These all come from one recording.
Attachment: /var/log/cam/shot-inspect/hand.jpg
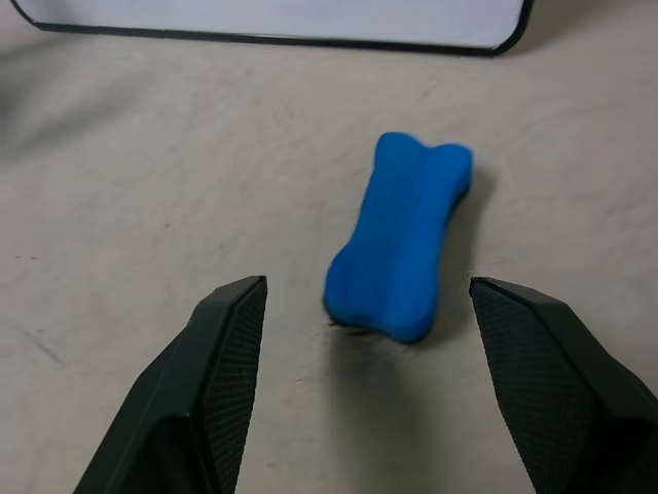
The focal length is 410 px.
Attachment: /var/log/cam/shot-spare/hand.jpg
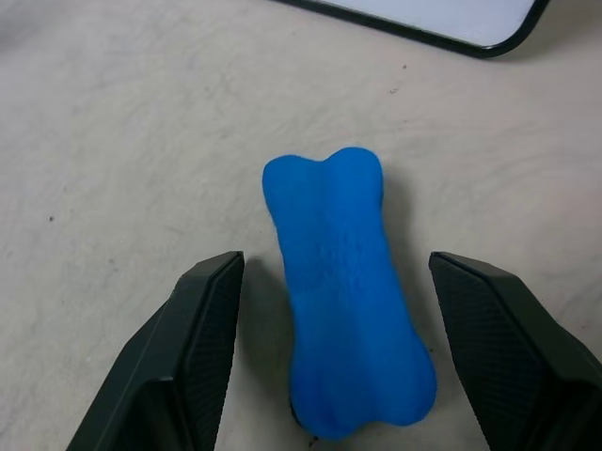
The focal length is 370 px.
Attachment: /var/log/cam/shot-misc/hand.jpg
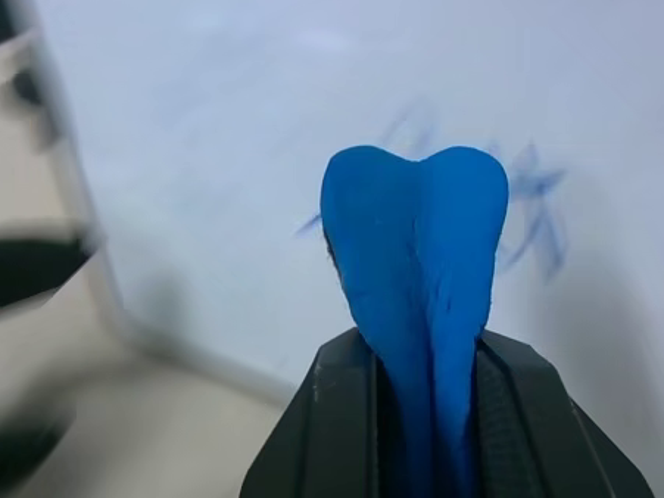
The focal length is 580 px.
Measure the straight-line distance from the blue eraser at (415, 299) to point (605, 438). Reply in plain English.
Looks like 0.031 meters.
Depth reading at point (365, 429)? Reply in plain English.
The depth is 0.064 meters.
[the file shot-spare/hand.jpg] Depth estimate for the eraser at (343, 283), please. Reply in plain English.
It's roughly 0.092 meters from the lens.
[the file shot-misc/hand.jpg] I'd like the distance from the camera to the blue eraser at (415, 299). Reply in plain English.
0.085 meters or so.
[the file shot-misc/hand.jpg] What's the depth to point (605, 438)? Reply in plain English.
It's about 0.065 meters away.
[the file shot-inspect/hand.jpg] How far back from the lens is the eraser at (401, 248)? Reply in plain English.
It's roughly 0.128 meters from the lens.
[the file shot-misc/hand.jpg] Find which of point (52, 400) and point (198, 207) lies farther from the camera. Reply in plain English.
My answer is point (52, 400).
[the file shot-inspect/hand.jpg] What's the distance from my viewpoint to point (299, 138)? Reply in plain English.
Estimated at 0.176 meters.
